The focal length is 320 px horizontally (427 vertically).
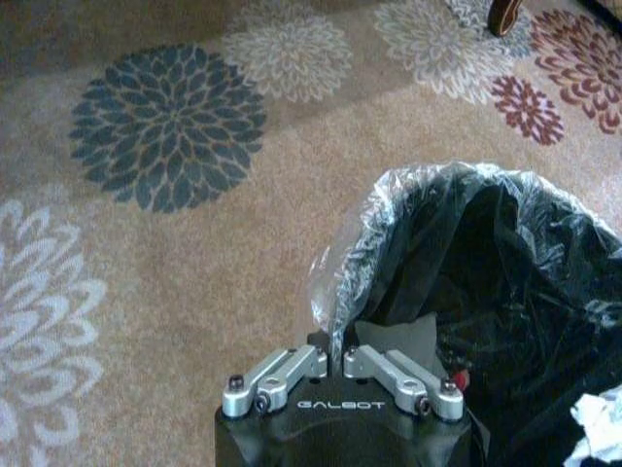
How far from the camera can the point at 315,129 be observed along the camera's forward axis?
0.704m

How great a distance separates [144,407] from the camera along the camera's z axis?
1.408 ft

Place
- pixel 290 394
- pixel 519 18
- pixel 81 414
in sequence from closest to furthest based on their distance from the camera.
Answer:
pixel 290 394
pixel 81 414
pixel 519 18

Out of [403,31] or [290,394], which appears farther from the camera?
[403,31]

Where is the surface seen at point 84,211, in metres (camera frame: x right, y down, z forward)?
(-0.391, -0.029, 0.531)

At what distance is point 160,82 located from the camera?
2.249 feet

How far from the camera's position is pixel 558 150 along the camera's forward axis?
823 millimetres

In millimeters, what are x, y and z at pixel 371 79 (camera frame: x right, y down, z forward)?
(147, -301, 814)

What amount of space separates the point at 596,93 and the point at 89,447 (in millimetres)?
1395

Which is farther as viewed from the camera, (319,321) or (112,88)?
(112,88)

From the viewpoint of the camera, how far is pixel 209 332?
485mm

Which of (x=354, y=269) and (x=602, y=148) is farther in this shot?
(x=602, y=148)

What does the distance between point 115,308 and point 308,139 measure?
431mm

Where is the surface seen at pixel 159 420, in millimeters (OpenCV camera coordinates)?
(-211, 190, 426)

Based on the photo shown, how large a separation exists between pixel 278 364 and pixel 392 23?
97.8 cm

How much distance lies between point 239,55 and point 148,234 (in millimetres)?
411

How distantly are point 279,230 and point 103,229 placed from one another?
29.4 centimetres

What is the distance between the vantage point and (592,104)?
37.11 inches

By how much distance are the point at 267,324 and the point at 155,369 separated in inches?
6.57

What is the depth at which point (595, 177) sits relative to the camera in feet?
2.634

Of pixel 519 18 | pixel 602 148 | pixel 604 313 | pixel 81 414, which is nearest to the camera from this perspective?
pixel 604 313

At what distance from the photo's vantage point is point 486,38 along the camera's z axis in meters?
0.998

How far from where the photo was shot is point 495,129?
814 mm
